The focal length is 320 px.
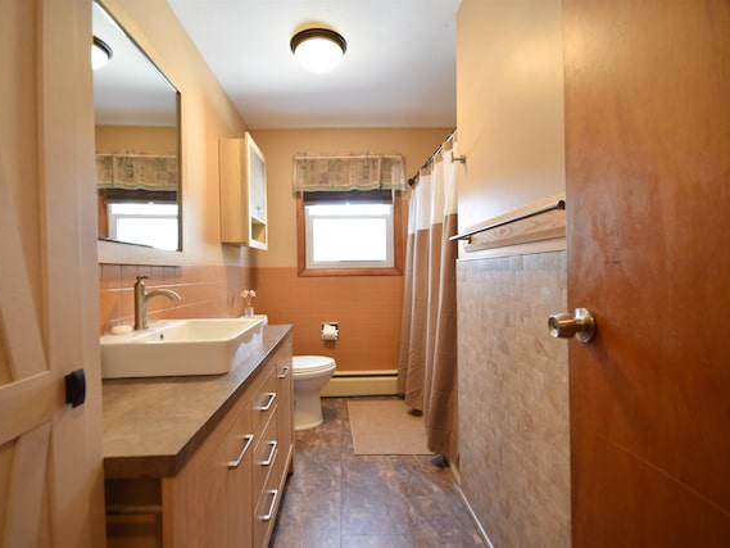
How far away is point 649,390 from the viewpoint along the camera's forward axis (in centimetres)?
50

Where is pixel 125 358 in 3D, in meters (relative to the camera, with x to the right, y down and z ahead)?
(-0.72, 0.25, 0.93)

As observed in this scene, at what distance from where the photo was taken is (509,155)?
1.10 m

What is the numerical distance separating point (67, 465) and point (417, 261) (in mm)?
2201

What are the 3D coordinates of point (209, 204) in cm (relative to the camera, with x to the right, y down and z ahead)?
(-94, -42, 191)

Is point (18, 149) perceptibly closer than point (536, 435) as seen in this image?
Yes

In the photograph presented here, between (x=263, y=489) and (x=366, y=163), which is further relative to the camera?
(x=366, y=163)

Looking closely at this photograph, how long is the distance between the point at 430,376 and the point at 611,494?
1.53 m

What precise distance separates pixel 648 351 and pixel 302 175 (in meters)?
2.71

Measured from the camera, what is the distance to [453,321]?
1.86 m

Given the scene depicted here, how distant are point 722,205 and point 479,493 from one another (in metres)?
1.40

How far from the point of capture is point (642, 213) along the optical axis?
1.64 feet

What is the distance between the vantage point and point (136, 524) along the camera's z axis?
0.56m

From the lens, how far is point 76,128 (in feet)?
1.57

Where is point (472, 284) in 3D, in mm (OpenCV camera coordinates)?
(455, 44, 1406)

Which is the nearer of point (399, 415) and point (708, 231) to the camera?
point (708, 231)

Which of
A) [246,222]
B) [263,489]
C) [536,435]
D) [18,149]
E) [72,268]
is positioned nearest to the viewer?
[18,149]

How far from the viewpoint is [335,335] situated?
2811 mm

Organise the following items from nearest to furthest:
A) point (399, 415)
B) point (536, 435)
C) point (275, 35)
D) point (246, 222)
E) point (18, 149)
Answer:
1. point (18, 149)
2. point (536, 435)
3. point (275, 35)
4. point (246, 222)
5. point (399, 415)

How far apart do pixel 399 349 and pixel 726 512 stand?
8.18 ft

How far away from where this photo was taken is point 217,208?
6.68 feet

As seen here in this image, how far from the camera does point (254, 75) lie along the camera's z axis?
6.84 feet

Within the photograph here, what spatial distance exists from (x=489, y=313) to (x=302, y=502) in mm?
1304
